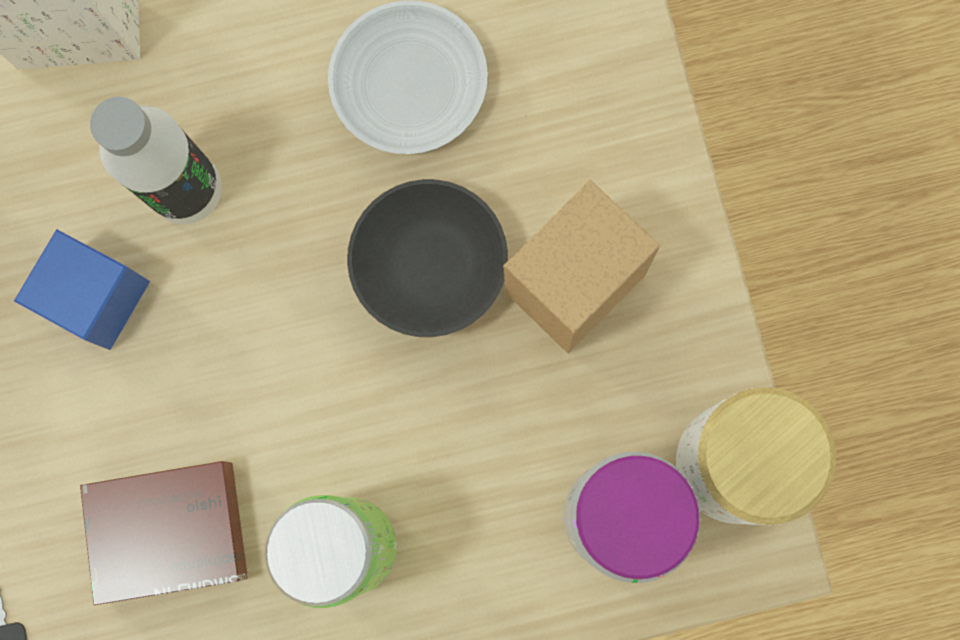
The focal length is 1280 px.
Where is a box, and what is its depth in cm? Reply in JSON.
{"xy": [163, 532], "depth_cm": 77.0}
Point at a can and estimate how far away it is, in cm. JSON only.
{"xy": [758, 457], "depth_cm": 68.3}
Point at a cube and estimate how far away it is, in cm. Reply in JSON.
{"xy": [82, 290], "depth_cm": 77.0}
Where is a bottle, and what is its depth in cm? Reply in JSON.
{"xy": [155, 160], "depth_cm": 71.8}
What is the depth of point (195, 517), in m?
0.77
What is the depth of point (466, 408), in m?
0.80
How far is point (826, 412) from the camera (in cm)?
157.1
